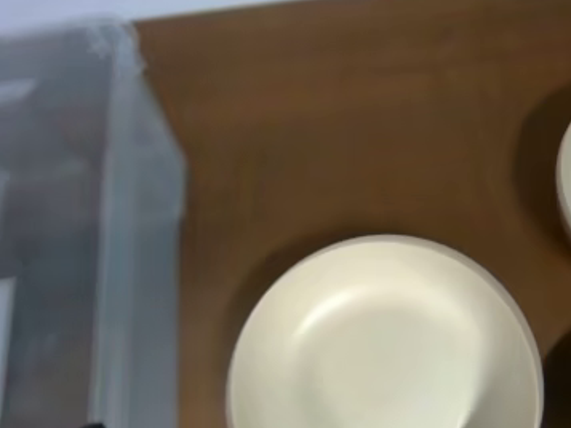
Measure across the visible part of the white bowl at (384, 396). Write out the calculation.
Physical size ~ 20.1 cm
Opposite edges: (227, 393), (541, 393)
Apparent size = 541 - 227 = 314 px
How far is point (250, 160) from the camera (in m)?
0.46
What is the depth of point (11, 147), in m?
0.45
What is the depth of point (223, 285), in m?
0.42
